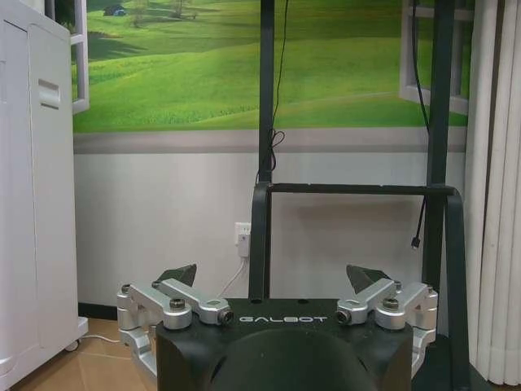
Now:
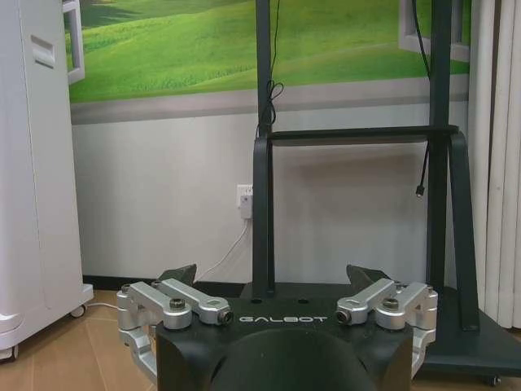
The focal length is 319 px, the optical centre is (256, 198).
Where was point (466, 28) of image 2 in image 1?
[465, 82]
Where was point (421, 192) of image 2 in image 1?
[416, 245]
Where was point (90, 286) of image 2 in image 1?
[85, 319]
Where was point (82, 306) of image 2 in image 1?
[77, 341]
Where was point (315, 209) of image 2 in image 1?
[312, 250]
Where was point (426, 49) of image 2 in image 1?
[425, 100]
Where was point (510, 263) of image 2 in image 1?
[503, 320]
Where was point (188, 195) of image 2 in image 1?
[186, 229]
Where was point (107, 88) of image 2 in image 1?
[110, 120]
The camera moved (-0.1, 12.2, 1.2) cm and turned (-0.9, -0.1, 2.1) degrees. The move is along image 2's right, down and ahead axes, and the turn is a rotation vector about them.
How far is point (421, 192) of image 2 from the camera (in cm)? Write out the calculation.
In image 1: (416, 245)
Lens distortion: small
Without the rotation = (416, 245) rotated by (0.9, 0.1, -2.1) degrees = (418, 234)
Disparity in y = 234 - 192 = 42 px
Pixels from centre = 234 - 198 = 36 px
Depth = (focal length · move down - pixels from centre · move ahead) / disparity = (319 · 12.2 - 36 · 1.2) / 42 = (3891.8 - 43.2) / 42 = 3848.6 / 42 = 91.6 cm
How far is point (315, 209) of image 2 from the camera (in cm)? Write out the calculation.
In image 1: (312, 250)
Lens distortion: small
Without the rotation = (312, 250) rotated by (0.9, 0.1, -2.1) degrees = (314, 243)
Disparity in y = 243 - 209 = 34 px
Pixels from centre = 243 - 198 = 45 px
Depth = (focal length · move down - pixels from centre · move ahead) / disparity = (319 · 12.2 - 45 · 1.2) / 34 = (3891.8 - 54) / 34 = 3837.8 / 34 = 112.9 cm
